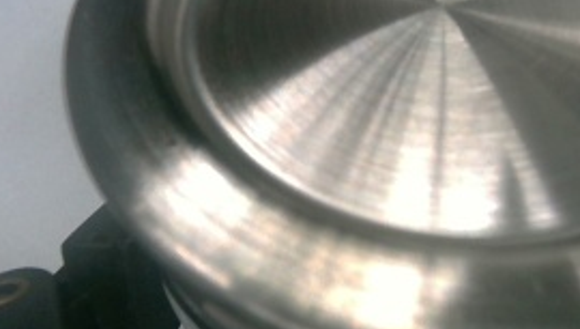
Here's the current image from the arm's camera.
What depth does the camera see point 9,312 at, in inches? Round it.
3 inches.
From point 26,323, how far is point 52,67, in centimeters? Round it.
16 centimeters.
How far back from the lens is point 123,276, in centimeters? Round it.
8 centimeters.
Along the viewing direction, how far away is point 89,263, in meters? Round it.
0.08 meters.
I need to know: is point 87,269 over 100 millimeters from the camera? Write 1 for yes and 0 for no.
0
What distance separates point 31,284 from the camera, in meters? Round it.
0.07 meters.
